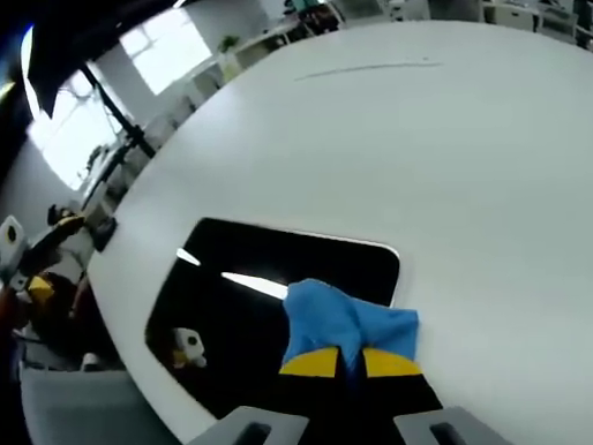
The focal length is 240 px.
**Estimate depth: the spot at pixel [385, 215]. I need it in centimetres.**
The camera is 17.1 cm from the spot at pixel [385, 215].

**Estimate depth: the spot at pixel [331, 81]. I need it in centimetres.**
The camera is 37.9 cm from the spot at pixel [331, 81].

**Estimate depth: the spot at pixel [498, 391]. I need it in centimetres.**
The camera is 7.2 cm from the spot at pixel [498, 391].

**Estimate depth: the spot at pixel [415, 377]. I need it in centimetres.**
The camera is 6.7 cm from the spot at pixel [415, 377].

